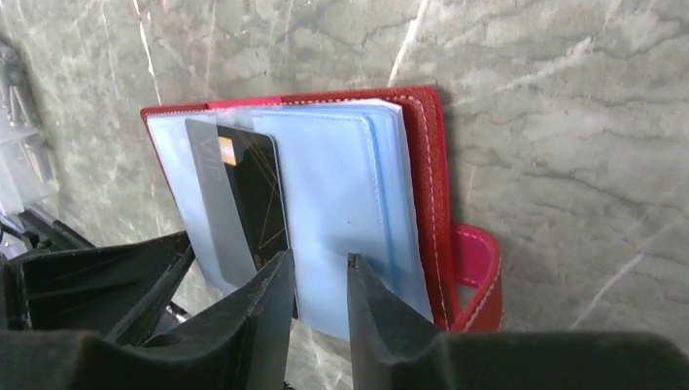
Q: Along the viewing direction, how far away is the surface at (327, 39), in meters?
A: 0.129 m
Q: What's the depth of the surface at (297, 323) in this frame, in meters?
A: 0.206 m
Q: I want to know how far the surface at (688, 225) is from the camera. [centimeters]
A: 9.1 cm
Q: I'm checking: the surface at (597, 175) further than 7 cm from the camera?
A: yep
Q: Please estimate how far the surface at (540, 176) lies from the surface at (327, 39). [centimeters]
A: 7.2 cm
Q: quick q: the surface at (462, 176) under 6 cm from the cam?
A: nope
